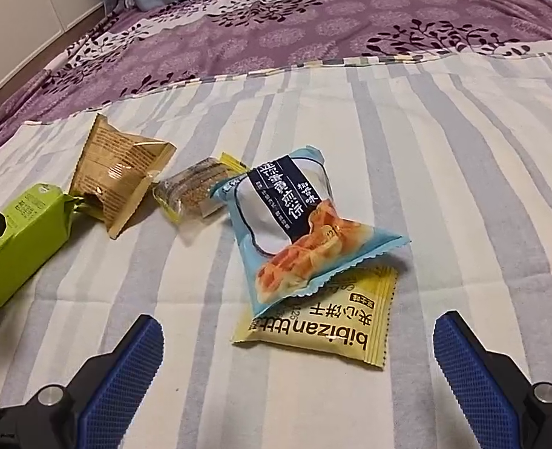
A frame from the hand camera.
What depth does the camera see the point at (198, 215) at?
24 cm.
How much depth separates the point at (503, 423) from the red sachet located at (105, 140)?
I don't see any red sachet in this image.
